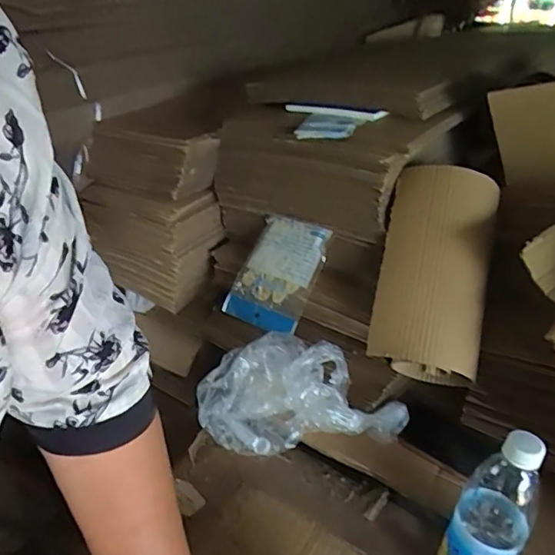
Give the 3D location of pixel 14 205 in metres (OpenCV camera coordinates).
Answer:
(-0.130, -0.035, 0.252)

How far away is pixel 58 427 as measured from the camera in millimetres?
373

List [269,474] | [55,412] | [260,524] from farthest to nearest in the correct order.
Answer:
[269,474] > [260,524] > [55,412]

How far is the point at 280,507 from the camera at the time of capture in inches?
24.77

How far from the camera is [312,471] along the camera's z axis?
677 mm

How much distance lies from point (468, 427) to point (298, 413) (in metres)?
0.23

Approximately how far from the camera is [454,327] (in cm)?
62.0

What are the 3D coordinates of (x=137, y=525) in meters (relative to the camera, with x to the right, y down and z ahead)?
(-0.108, 0.192, 0.397)

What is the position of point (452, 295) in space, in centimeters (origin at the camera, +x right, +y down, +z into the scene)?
(21.5, 2.2, 62.9)

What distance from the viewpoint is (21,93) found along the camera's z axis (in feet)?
0.74

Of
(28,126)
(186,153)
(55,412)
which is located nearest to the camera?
(28,126)

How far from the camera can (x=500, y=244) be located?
26.76 inches

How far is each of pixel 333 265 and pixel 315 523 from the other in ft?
1.13

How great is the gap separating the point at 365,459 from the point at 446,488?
0.10m

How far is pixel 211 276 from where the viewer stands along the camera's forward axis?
889 millimetres

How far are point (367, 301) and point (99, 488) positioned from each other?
430 mm

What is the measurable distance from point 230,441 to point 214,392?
2.89 inches

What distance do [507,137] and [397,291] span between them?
38.5 centimetres

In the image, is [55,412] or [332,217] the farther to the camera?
[332,217]

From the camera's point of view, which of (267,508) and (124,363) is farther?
(267,508)

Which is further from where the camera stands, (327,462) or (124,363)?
(327,462)

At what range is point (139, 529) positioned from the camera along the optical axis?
39.7cm

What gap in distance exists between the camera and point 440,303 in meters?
0.62
